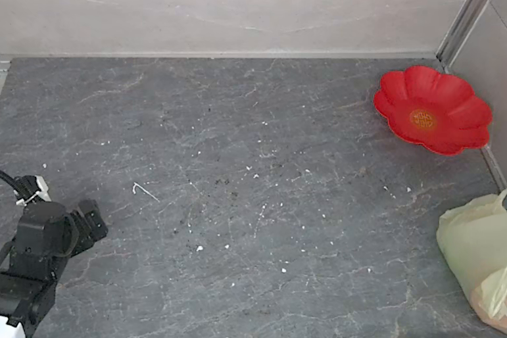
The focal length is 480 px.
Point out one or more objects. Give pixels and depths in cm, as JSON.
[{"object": "red flower-shaped plastic plate", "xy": [437, 111], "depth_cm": 112.4}]
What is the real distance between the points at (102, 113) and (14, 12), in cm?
33.5
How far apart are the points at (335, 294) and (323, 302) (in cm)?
2.7
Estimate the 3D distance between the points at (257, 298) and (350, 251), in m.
0.203
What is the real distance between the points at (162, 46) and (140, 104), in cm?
18.4
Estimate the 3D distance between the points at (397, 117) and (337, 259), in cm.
38.3
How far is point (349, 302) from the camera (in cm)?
85.7
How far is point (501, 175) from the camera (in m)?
1.073
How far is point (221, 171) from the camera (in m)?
1.018
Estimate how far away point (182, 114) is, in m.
1.118
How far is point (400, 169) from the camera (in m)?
1.031
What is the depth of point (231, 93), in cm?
116.1
